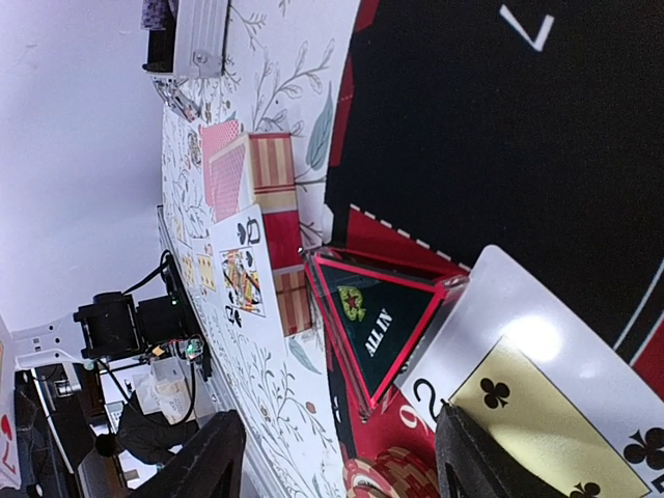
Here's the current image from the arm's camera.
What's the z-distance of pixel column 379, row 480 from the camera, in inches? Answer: 4.0 inches
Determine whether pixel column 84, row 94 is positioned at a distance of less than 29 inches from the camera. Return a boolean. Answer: true
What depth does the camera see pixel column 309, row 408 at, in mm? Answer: 183 millimetres
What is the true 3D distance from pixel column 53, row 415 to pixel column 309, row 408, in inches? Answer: 35.7 inches
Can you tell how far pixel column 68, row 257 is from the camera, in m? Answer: 0.536 metres
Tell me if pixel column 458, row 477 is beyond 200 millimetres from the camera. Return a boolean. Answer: false
